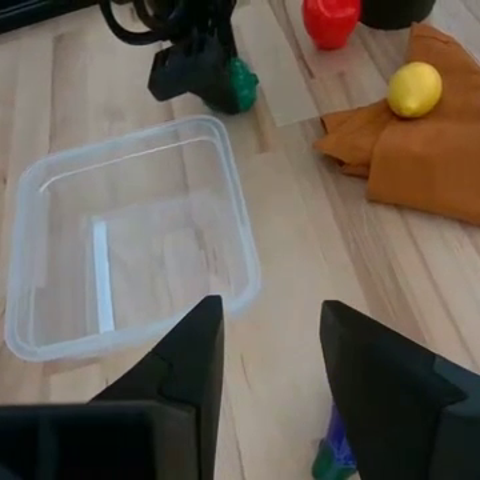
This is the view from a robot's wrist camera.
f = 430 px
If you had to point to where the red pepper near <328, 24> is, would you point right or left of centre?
right
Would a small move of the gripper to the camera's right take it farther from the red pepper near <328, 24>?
no
